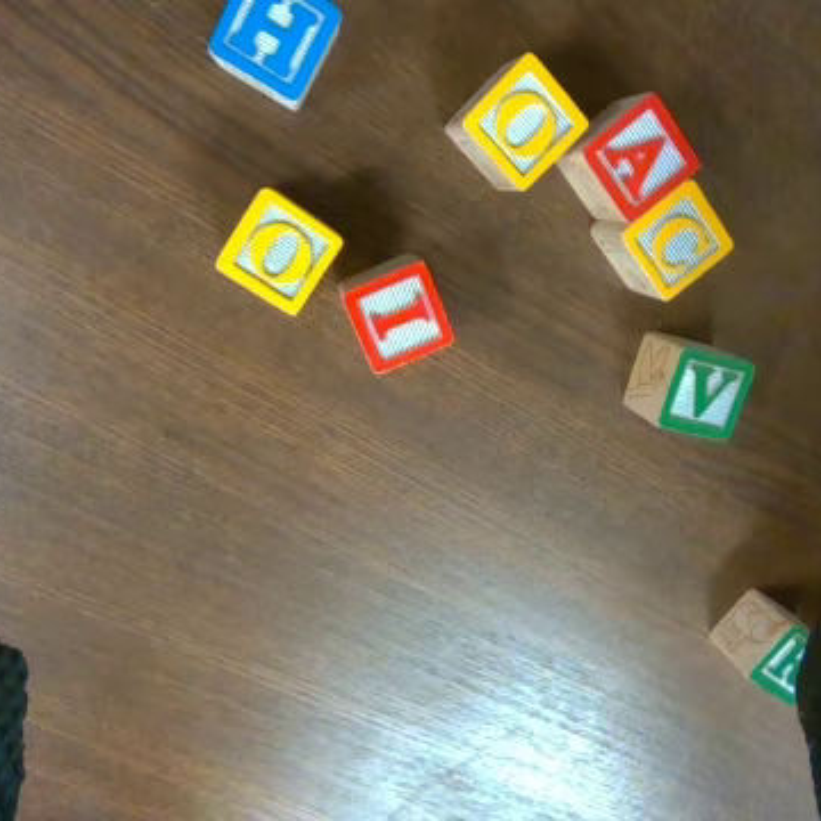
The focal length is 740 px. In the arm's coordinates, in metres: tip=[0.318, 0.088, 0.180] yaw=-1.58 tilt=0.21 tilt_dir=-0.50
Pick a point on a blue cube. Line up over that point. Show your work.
Blue cube: pixel (274, 37)
Where the gripper would land: (336, 367)
Gap right in the picture ≈ -0.018 m
Gap up in the picture ≈ 0.106 m
Picture right, in the arm's axes = (cos(yaw), sin(yaw)) = (cos(-1.58), sin(-1.58)) = (-0.009, -1.000)
Picture up, in the arm's axes = (-sin(yaw), cos(yaw)) = (1.000, -0.009)
Move = gap right * picture right + gap up * picture up = -0.018 * (-0.009, -1.000) + 0.106 * (1.000, -0.009) = (0.106, 0.017) m
Goal = tip + move = (0.318, 0.088) + (0.106, 0.017) = (0.424, 0.105) m
Distance to move = sqrt(0.106^2 + 0.017^2) = 0.107 m
Lined up to begin with (within 0.02 m)? 0.107 >= 0.02, so no
